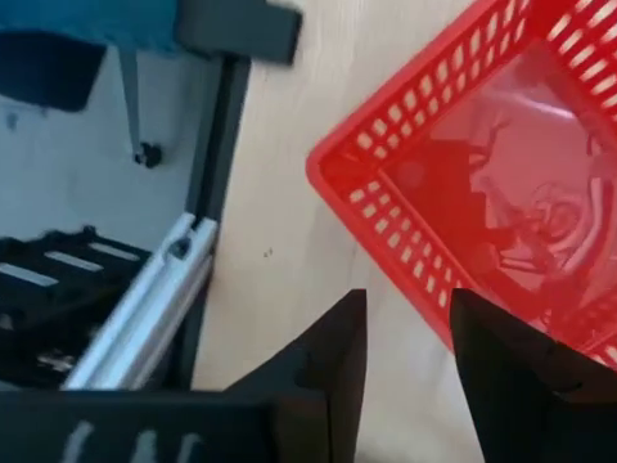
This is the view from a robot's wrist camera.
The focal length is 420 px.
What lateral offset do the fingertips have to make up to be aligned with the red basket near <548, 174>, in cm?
6.9cm to the right
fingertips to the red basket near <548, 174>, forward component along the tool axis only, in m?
roughly 0.088m
